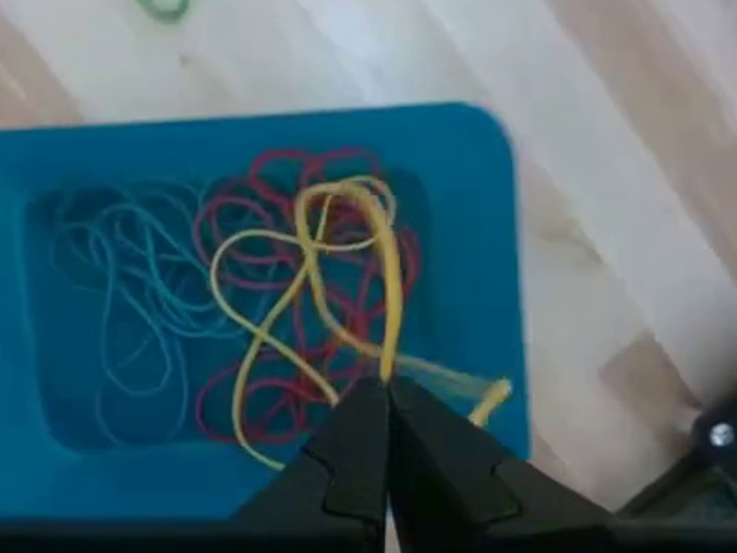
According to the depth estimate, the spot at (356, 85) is 9.7 inches from the camera.
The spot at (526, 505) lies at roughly 2.4 inches from the camera.
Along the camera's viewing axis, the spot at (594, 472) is 10.6 inches out.
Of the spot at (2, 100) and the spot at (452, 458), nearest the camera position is the spot at (452, 458).
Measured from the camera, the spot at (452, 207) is 9.5 inches away.
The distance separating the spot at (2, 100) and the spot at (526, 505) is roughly 9.7 inches.
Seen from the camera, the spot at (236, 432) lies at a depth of 9.5 inches.
